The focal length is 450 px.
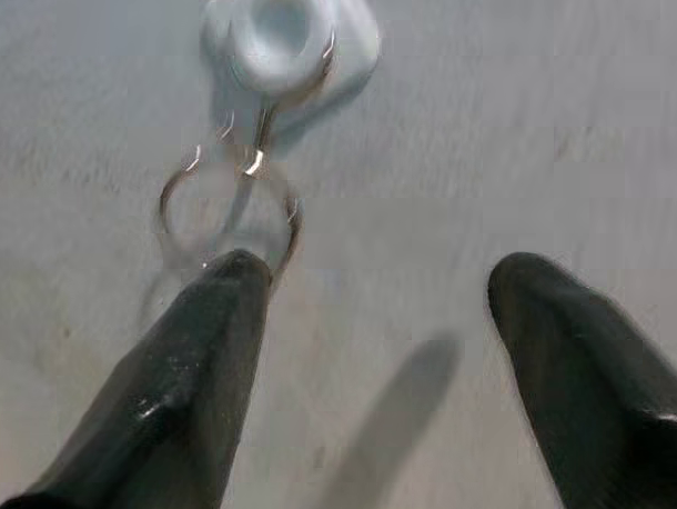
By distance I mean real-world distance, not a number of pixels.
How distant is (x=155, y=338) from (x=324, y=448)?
3.98 inches

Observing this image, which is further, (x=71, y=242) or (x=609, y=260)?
(x=71, y=242)

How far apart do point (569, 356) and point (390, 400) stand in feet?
0.263

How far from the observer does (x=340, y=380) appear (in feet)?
0.468

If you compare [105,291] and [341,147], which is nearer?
[341,147]

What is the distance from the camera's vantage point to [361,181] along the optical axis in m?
0.123

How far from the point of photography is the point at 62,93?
0.463 feet

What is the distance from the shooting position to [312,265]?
5.27 inches

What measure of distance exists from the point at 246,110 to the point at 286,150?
0.015 metres

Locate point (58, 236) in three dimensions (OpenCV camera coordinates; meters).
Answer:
(-0.098, -0.006, 0.157)

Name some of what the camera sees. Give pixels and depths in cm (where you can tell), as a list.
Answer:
- ring [229, 211]
- hook [288, 28]: 10.7 cm

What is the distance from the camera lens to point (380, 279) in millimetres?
130

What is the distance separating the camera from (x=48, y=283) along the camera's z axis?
0.538 ft

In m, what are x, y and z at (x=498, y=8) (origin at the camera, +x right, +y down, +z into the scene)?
(0.038, -0.058, 0.104)

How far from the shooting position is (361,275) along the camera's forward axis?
0.430 ft

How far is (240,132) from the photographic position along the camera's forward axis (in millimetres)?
127

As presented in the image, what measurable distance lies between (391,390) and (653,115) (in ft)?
0.328
